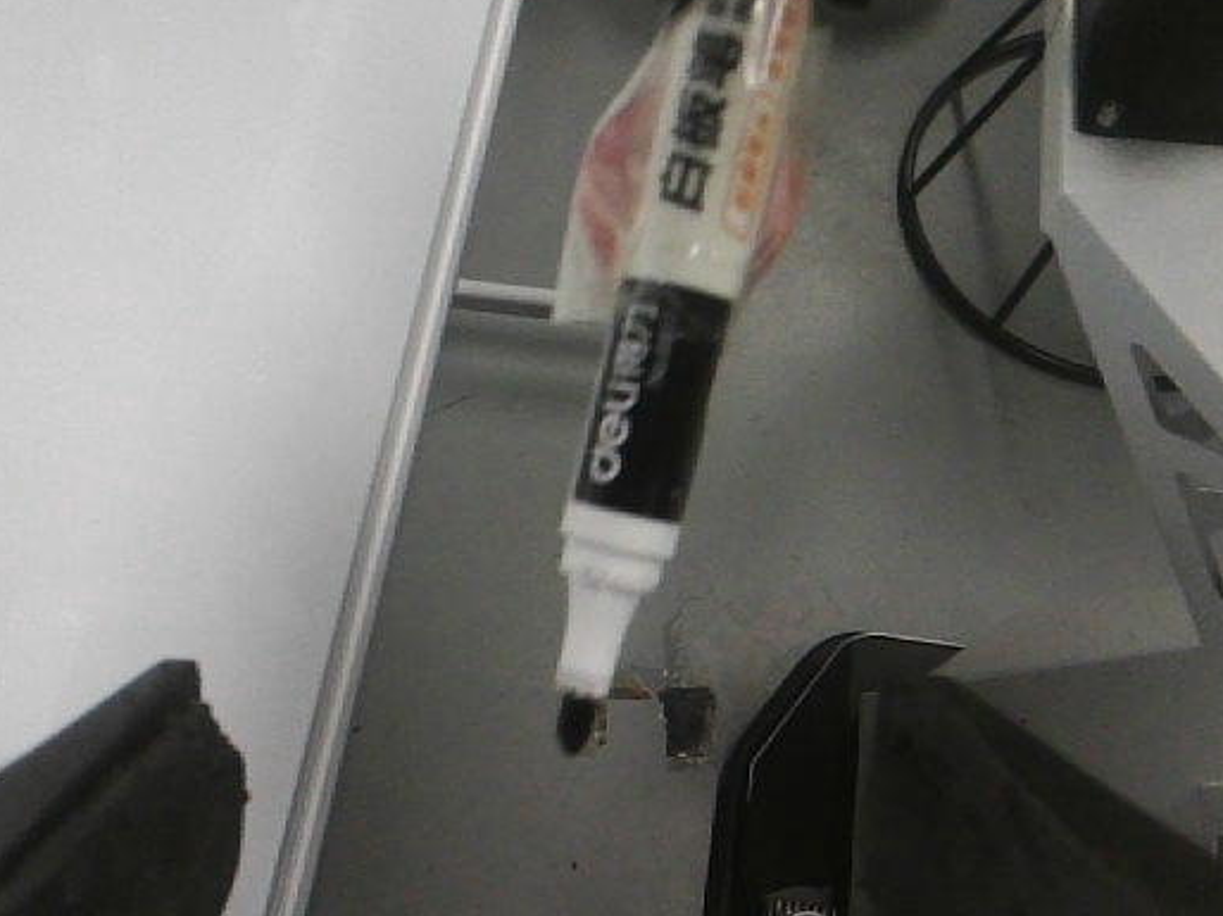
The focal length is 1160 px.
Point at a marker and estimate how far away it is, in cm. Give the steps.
Position in the image: (734, 46)
Edges: (607, 343), (714, 366)
Apparent size = √((714 − 607)² + (366 − 343)²) = 109 px
True size ≈ 1.3 cm
Distance from the camera = focal length × true size ÷ apparent size = 1160 × 1.3 ÷ 109 = 13.8 cm
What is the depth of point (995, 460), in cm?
120.9
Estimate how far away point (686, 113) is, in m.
0.142
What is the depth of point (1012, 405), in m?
1.236
